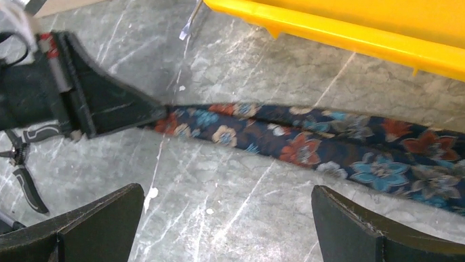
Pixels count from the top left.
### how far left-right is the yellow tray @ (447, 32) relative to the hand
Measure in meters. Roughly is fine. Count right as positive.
+0.17

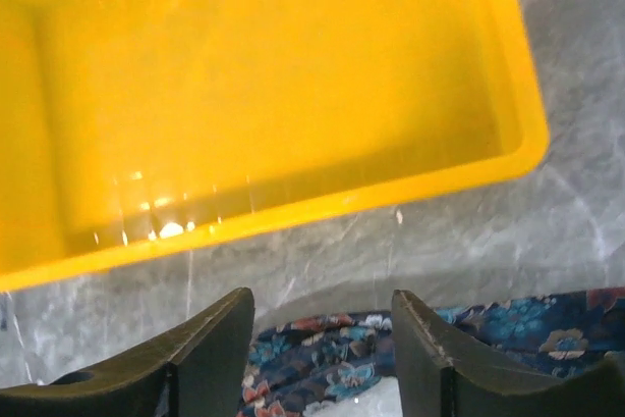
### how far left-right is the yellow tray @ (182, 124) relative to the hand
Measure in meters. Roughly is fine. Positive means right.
-0.11

